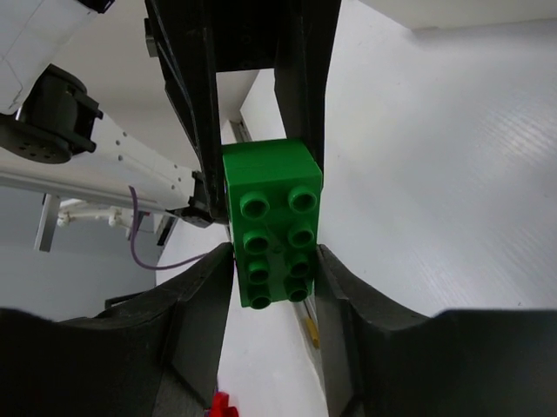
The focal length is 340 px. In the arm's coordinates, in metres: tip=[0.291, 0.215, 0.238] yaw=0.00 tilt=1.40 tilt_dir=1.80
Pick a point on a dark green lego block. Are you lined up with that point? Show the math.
Dark green lego block: pixel (273, 175)
Where the gripper would land if it went straight down: (508, 297)
Error right in the image ≈ 0.037 m (as if seen from straight overhead; perspective puts the point's pixel left of the landing spot)
Error up in the image ≈ 0.012 m
Image right, in the arm's axes = (cos(yaw), sin(yaw)) = (cos(0.00), sin(0.00)) = (1.000, 0.000)
Image up, in the arm's axes = (-sin(yaw), cos(yaw)) = (0.000, 1.000)
Move = error right × image right + error up × image up = 0.037 × (1.000, 0.000) + 0.012 × (0.000, 1.000) = (0.037, 0.012) m
Target = tip + move = (0.291, 0.215) + (0.037, 0.012) = (0.328, 0.227) m
Distance to move = √(0.037² + 0.012²) = 0.039 m
Lined up (within 0.02 m)? 0.039 ≥ 0.02, so no
